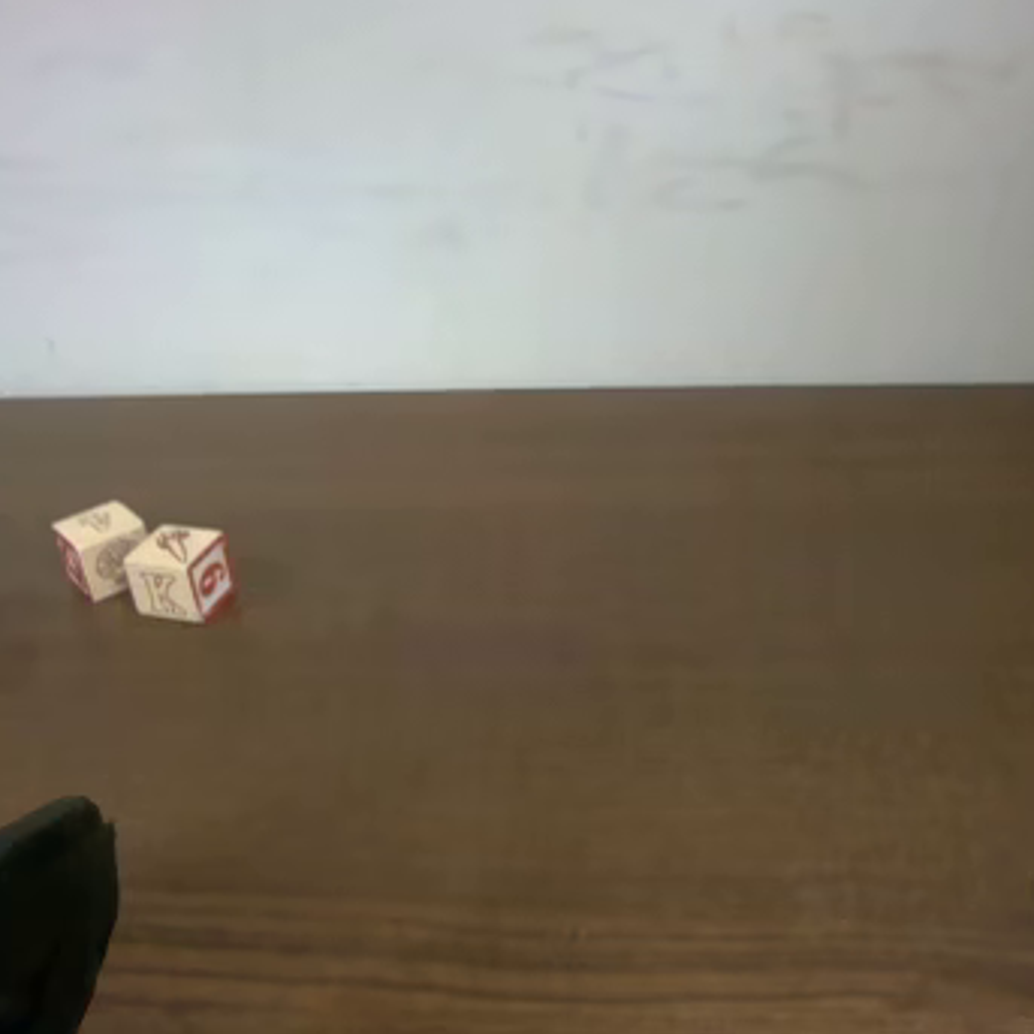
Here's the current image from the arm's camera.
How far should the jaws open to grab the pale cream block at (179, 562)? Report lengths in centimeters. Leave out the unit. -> 4.1
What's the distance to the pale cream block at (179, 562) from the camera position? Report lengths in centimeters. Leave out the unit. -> 40.8
